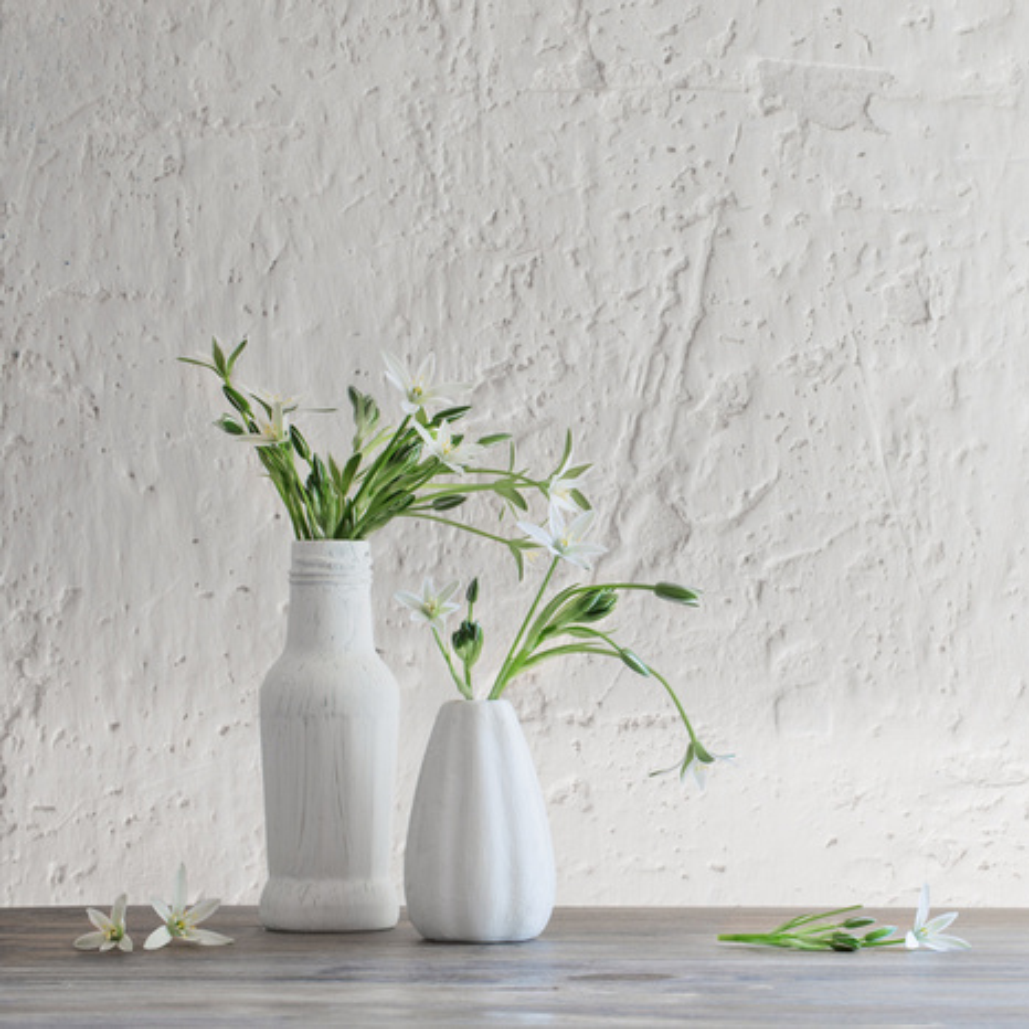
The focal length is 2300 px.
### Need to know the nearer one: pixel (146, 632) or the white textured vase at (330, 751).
white textured vase at (330, 751)

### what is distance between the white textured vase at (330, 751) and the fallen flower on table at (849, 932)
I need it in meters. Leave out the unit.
0.28

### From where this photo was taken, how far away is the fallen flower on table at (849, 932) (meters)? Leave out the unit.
1.17

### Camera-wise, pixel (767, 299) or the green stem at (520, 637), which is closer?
green stem at (520, 637)

